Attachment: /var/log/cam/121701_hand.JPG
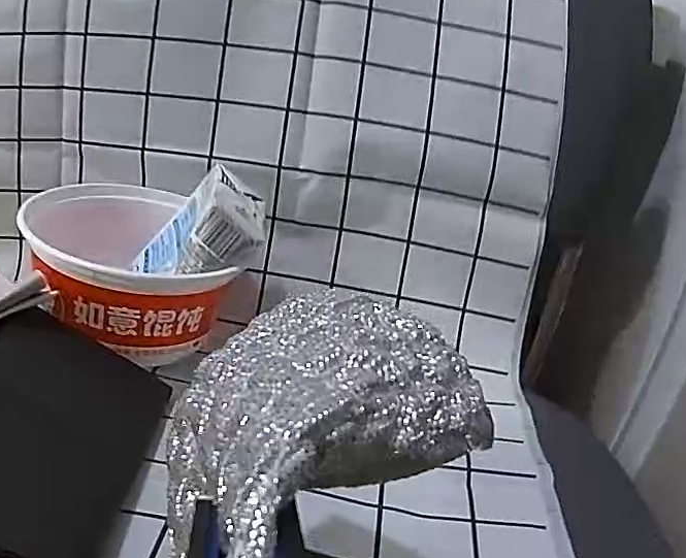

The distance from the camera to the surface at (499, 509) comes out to 300 millimetres.
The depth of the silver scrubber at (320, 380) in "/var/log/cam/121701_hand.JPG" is 143 millimetres.
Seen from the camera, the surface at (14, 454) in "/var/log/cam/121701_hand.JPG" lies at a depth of 216 millimetres.
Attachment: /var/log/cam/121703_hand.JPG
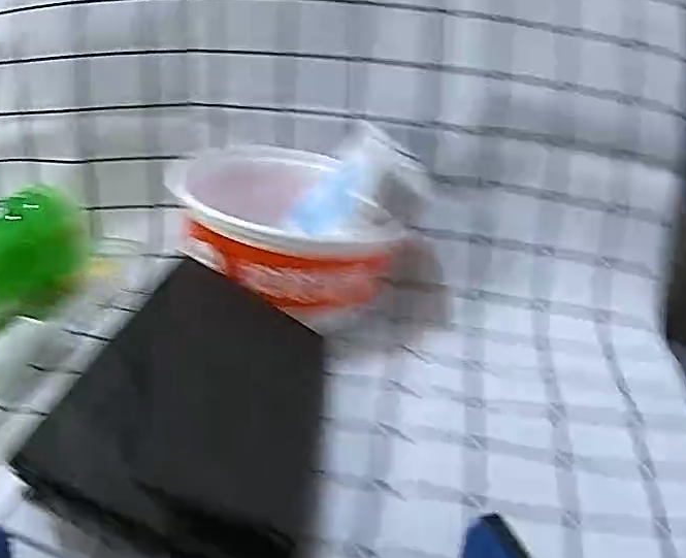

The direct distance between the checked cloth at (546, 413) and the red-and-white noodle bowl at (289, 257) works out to 160 millimetres.
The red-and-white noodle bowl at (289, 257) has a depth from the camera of 324 millimetres.
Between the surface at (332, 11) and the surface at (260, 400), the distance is 263 millimetres.
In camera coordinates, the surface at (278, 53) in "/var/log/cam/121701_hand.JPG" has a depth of 401 millimetres.
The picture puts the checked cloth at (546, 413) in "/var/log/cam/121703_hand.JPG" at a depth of 328 millimetres.
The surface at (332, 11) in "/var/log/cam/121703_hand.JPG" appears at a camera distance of 392 millimetres.
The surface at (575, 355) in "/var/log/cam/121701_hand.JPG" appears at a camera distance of 623 millimetres.
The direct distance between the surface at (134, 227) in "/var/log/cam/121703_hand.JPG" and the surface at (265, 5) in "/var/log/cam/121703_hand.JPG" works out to 190 millimetres.
